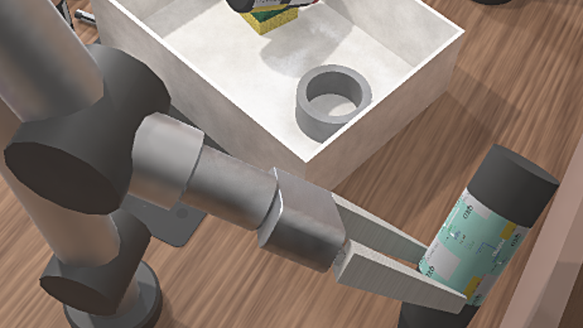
Estimate the distance that separates the bottle at (466, 260) and the surface at (153, 163). In cm, please. Digits only.
24.5
Estimate the distance that separates the surface at (319, 73) and the surface at (313, 110). In cm, please. Digits only.
6.4
Estimate the distance that separates the surface at (316, 22) and the surface at (76, 64). In cm, please. Digits only.
69.9
Estimate the distance that separates the surface at (174, 41) and the surface at (265, 82). In cm, please. Digits only.
15.1
Range to the bottle at (466, 260)? In cm, please. Digits only.
57.7
